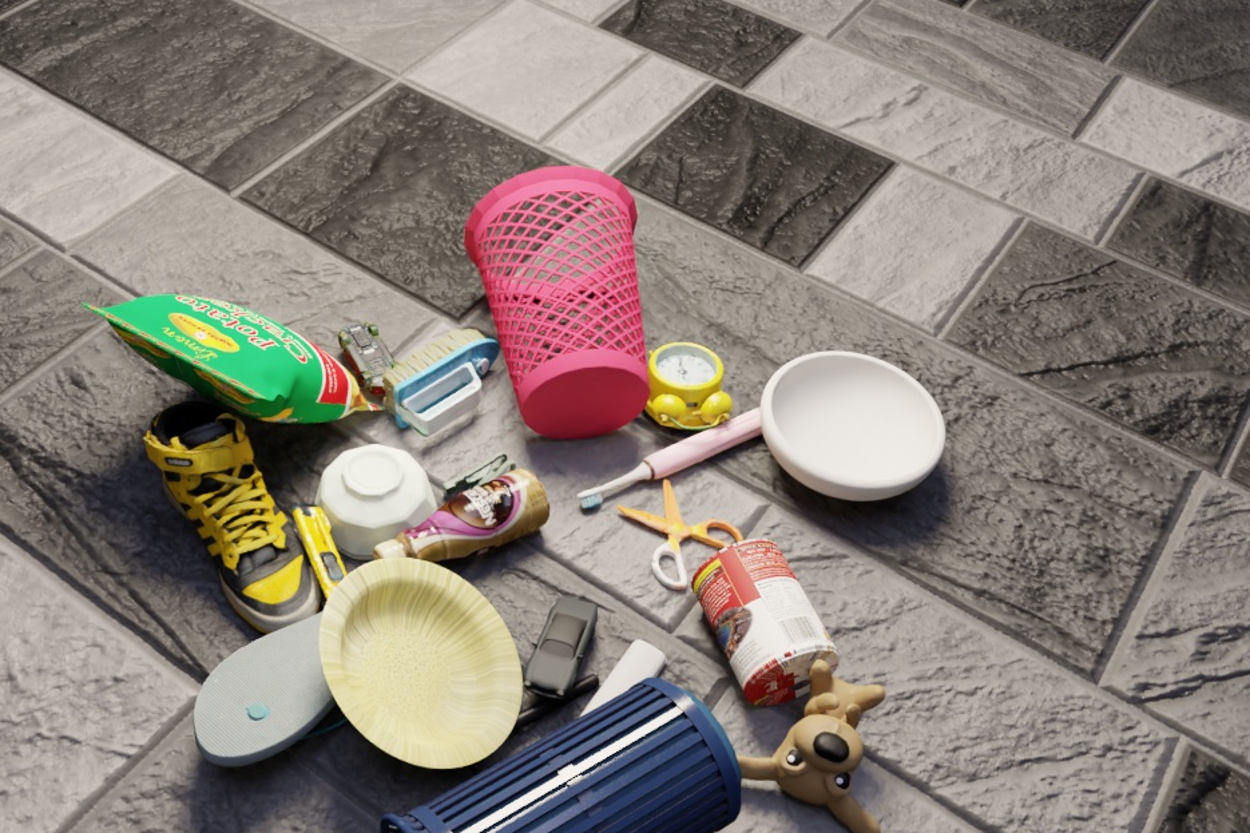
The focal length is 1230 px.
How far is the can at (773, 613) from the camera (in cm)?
105.8
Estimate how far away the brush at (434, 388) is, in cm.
124.1
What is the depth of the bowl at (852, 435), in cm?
120.7
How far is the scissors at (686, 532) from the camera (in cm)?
115.8
